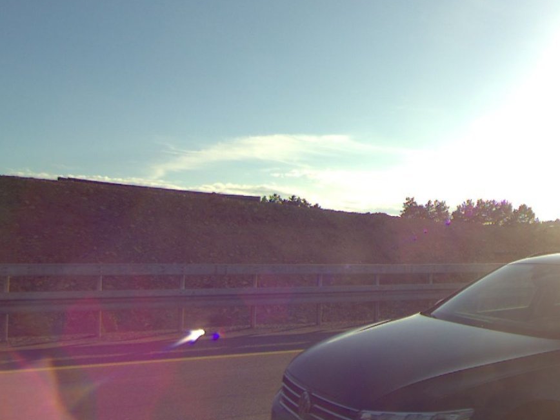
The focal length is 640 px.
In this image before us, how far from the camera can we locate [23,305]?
33.4ft

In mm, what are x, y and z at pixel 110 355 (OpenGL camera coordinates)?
(-2196, -1847, -8703)

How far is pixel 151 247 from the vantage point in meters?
18.0

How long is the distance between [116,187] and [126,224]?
215 centimetres

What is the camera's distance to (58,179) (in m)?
20.3

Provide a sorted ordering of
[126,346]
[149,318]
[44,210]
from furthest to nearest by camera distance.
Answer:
[44,210] > [149,318] > [126,346]

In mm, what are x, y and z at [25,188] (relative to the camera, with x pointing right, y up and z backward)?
(-6934, 527, -19002)

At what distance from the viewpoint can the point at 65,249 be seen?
17150 mm

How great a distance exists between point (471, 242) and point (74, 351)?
16.8 m

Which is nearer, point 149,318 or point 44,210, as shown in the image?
point 149,318

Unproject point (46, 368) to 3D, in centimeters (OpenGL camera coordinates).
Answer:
(-266, -178, -777)

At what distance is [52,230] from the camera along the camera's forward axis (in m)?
17.6

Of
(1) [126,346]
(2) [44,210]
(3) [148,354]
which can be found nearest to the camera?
(3) [148,354]

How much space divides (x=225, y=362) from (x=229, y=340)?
5.98 ft

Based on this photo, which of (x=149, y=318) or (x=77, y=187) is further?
(x=77, y=187)

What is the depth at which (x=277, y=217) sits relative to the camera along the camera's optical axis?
21.2 metres

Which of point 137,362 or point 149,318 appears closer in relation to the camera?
point 137,362

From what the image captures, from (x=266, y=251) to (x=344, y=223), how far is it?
3825 mm

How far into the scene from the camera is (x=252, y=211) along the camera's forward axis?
68.4 feet

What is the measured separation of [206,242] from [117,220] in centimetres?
250

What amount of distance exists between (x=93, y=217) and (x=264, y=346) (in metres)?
10.6

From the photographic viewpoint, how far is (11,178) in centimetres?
1954

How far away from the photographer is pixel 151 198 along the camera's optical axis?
786 inches
